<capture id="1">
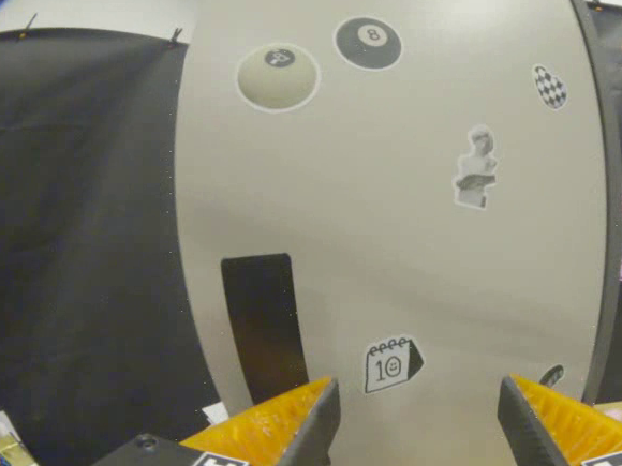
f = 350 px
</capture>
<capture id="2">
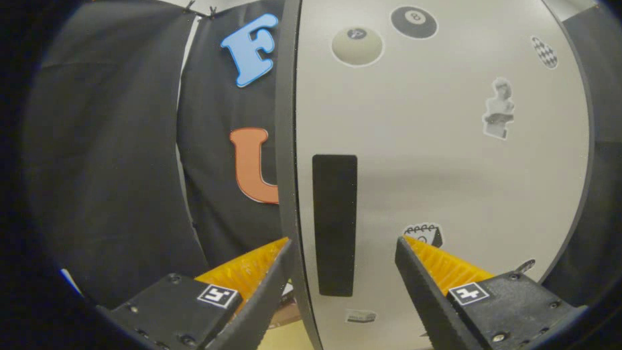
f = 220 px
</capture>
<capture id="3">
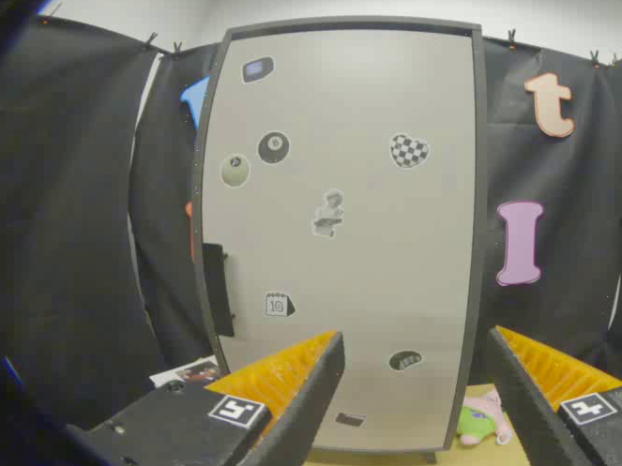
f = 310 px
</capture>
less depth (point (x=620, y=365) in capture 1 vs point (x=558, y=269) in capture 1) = point (x=558, y=269) in capture 1
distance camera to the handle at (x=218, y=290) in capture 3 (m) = 0.417
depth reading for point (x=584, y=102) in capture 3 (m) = 0.649
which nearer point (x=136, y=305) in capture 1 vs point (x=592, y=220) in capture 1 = point (x=592, y=220) in capture 1
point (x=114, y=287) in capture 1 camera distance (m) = 0.904
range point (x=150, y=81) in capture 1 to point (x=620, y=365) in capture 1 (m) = 1.795
